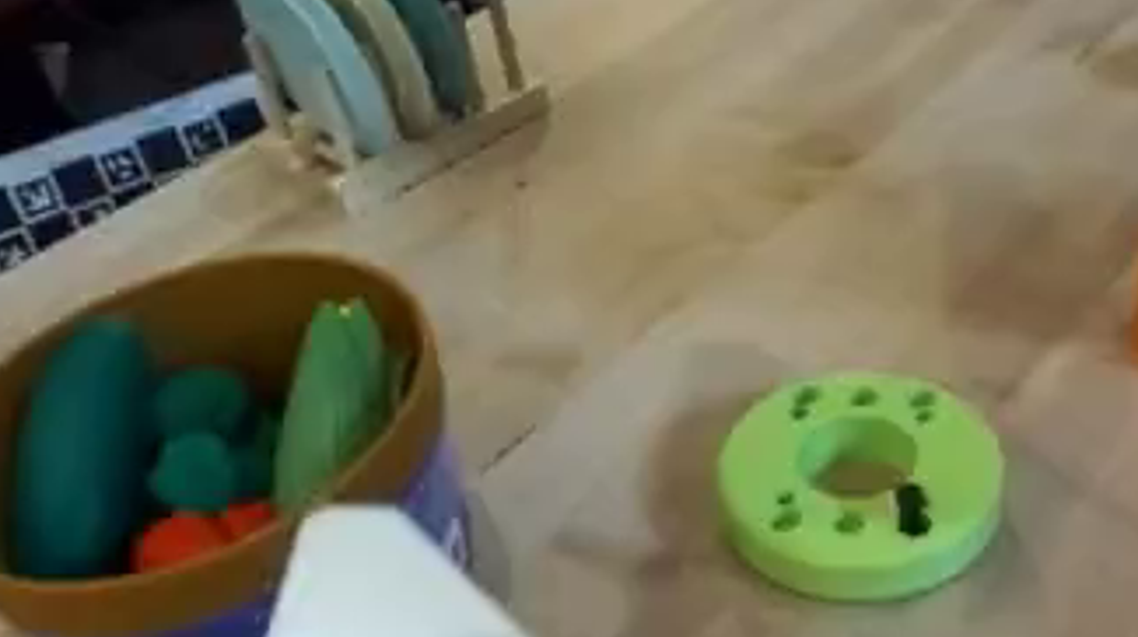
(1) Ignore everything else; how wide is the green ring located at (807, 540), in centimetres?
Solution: 8.5
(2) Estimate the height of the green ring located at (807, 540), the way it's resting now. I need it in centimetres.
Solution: 2.1
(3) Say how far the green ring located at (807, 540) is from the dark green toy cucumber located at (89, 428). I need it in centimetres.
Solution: 21.0
